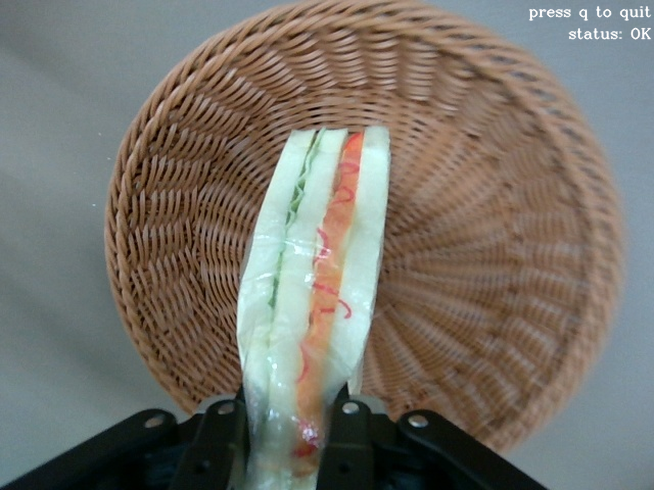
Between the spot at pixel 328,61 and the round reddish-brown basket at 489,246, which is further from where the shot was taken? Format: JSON {"answer": "round reddish-brown basket at 489,246"}
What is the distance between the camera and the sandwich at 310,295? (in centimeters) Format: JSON {"answer_cm": 14.7}
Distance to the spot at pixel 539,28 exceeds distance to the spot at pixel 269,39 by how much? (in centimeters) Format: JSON {"answer_cm": 3.0}
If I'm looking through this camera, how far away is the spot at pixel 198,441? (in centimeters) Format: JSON {"answer_cm": 9.8}
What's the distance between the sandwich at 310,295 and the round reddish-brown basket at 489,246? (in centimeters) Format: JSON {"answer_cm": 14.8}
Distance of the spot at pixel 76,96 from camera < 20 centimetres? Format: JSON {"answer": false}
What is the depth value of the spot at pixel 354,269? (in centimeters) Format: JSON {"answer_cm": 15.4}
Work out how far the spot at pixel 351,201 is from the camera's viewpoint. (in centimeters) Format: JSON {"answer_cm": 16.9}
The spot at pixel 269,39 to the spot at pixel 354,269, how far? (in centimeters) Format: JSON {"answer_cm": 12.6}
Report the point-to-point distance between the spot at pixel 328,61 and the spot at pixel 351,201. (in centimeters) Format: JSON {"answer_cm": 9.3}
